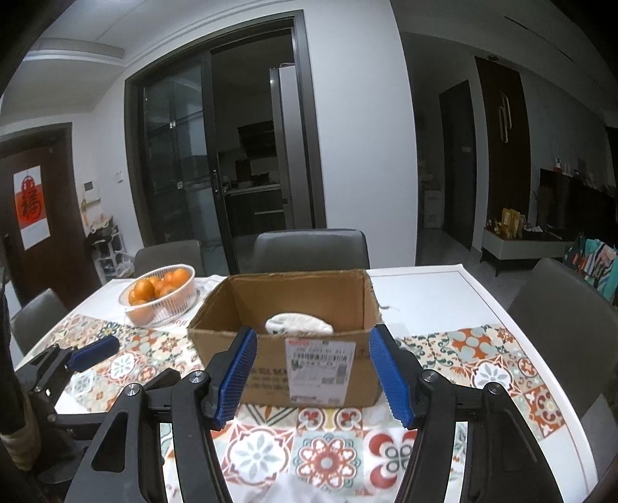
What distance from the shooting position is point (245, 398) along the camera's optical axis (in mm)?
300

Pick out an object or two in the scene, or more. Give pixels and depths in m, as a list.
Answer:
- box [270, 372]: 0.263 m

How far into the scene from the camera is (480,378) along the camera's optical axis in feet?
0.93

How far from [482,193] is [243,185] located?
3.33 meters

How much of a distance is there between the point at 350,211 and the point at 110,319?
133.4 centimetres

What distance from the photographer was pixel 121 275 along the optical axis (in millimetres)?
1536

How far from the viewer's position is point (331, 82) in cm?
108.8

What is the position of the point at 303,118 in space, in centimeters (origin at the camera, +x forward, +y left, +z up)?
(122.6, 5.7, 88.1)

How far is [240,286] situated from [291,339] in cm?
18.3

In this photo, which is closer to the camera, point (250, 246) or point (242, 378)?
point (242, 378)

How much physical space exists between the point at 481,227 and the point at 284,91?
7.643ft

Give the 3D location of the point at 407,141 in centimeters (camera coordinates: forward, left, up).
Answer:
(118.9, -56.0, 74.1)

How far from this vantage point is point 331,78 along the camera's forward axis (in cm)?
107.7

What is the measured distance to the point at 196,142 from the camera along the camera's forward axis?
1412mm

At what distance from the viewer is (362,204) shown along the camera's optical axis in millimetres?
1388

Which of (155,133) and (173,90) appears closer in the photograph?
(173,90)

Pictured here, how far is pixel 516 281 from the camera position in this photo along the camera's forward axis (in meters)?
1.69

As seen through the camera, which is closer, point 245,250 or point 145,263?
point 145,263
